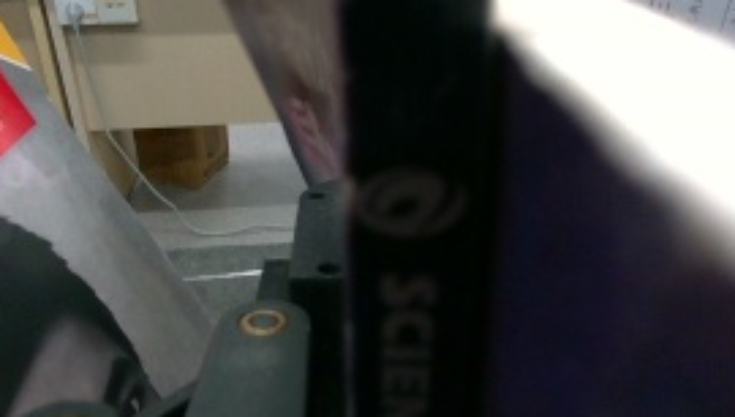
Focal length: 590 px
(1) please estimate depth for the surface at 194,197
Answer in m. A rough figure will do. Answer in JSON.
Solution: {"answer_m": 1.78}
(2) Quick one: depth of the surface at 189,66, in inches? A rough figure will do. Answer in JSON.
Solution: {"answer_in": 53}
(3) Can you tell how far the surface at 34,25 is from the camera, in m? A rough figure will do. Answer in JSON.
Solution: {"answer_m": 1.24}
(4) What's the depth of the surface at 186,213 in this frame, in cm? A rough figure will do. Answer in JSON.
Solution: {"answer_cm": 170}
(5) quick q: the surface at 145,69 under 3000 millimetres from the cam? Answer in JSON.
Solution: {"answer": true}
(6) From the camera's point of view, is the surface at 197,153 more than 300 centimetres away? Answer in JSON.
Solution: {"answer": false}
